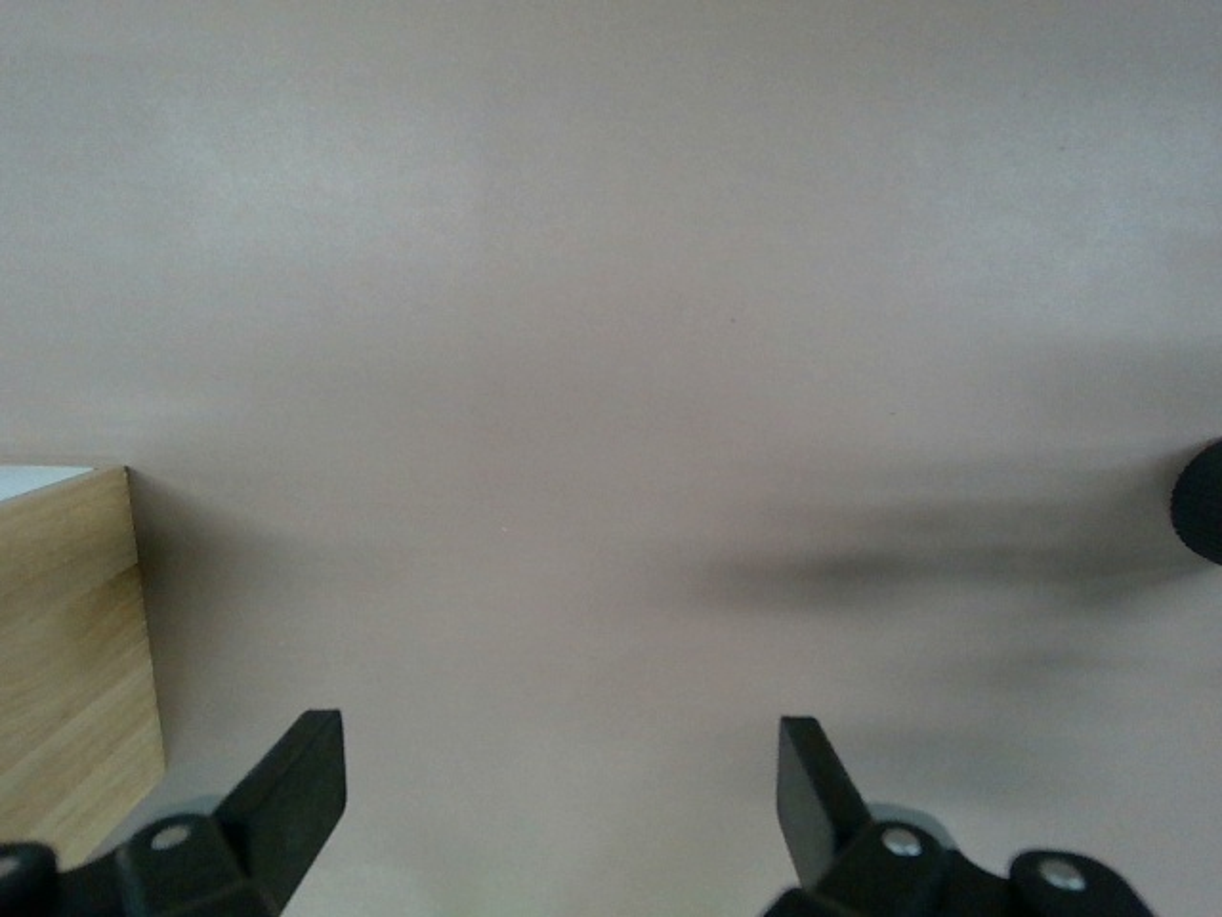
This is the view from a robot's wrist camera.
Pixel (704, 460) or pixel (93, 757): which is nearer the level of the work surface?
pixel (704, 460)
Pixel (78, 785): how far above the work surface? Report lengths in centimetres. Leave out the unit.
8.8
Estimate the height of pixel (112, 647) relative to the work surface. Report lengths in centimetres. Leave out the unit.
4.1
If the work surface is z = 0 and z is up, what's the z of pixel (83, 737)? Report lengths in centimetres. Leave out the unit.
7.8
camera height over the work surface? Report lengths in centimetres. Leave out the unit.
50.9
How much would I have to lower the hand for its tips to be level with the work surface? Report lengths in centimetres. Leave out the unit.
36.4
